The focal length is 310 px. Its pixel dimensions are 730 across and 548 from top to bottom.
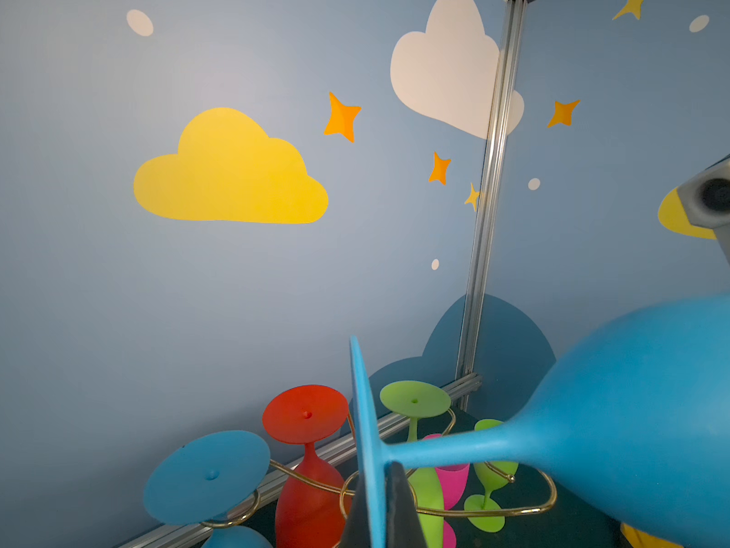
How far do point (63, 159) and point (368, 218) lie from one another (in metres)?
0.391

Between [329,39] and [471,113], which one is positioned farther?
[471,113]

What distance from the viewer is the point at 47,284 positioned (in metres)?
0.338

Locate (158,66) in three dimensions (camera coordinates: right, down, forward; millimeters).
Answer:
(-221, -208, 361)

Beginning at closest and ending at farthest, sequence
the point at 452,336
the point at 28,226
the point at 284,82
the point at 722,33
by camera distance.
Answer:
1. the point at 28,226
2. the point at 284,82
3. the point at 722,33
4. the point at 452,336

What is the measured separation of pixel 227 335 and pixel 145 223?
0.172 meters

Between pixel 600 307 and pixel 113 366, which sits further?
pixel 600 307

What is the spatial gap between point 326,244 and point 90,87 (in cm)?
31.2

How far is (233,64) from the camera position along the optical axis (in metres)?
0.401

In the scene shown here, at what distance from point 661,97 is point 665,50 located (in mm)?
67

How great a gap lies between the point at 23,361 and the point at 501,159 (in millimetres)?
873

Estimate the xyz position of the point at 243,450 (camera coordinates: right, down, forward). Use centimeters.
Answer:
(-9.0, 12.3, 22.5)

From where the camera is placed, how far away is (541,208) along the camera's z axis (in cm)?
69.0

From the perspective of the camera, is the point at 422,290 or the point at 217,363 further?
the point at 422,290

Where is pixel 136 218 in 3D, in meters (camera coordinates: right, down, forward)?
(-0.261, -0.058, 0.372)

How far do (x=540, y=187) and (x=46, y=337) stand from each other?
85.1 cm

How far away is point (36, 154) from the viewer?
31.9cm

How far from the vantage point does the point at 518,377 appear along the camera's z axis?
0.759 meters

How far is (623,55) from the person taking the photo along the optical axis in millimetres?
567

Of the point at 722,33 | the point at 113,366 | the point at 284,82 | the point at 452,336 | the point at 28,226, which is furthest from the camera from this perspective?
the point at 452,336

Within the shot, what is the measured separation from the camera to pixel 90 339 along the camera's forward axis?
36.6cm

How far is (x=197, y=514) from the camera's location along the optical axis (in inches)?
6.87

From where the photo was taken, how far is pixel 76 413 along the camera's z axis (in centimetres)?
36.9
